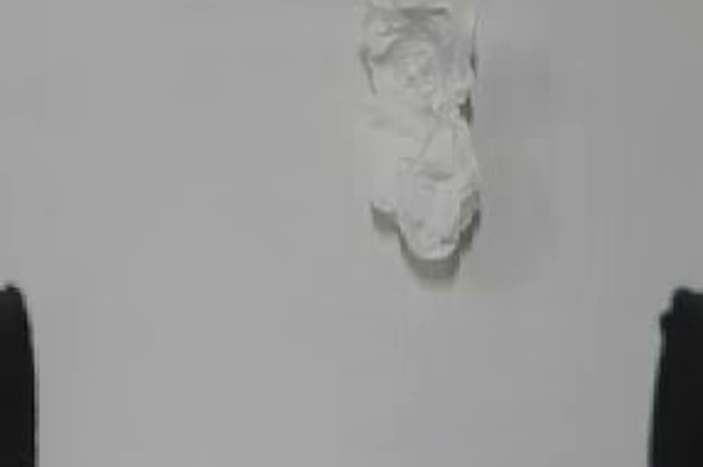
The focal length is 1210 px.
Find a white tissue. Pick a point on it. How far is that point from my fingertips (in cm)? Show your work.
Where the fingertips would meet: pixel (337, 376), depth ~ 12.0 cm
White tissue: pixel (416, 50), depth ~ 41.7 cm
Ahead = object depth - fingertip depth = 41.7 - 12.0 = 29.7 cm
Right of the fingertips ~ 3.3 cm
Down from the fingertips ~ -3.4 cm
Distance = sqrt(ahead**2 + right**2 + down**2) = sqrt(29.7**2 + 3.3**2 + (-3.4)**2) = 30.1 cm
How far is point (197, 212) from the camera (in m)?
0.395
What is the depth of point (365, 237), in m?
0.389
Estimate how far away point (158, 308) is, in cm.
37.2
